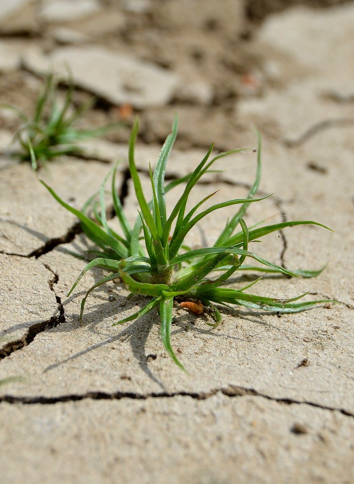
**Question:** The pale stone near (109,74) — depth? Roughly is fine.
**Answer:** approx. 337 mm

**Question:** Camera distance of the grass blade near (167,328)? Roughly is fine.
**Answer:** approx. 182 mm

